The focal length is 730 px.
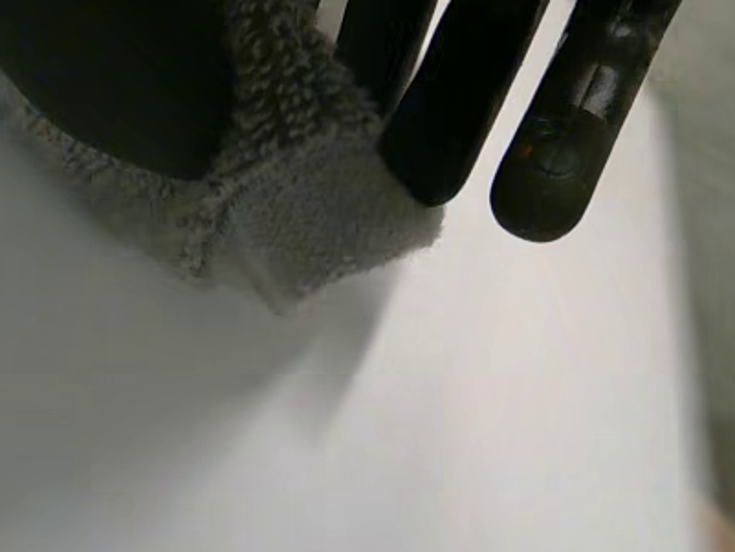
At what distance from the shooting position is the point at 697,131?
2.123 ft

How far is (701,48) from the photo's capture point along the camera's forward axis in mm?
611

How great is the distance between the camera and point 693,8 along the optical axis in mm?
595

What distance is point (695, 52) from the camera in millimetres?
613
